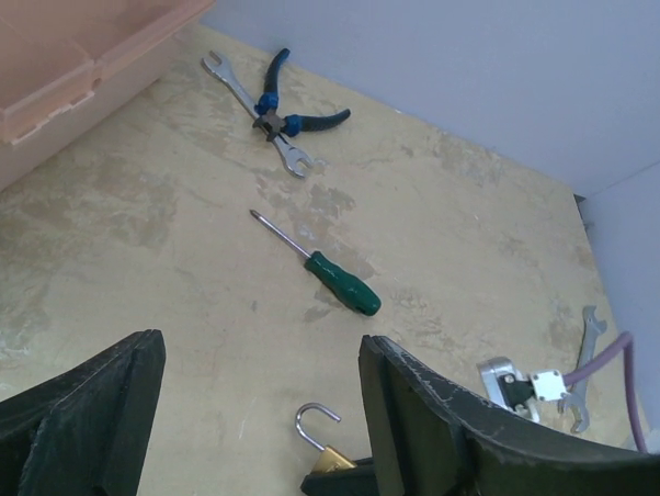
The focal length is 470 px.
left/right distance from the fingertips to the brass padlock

right: 4.4 cm

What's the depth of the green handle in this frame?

46.5 cm

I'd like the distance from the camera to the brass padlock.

36.9 cm

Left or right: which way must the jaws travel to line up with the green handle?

right

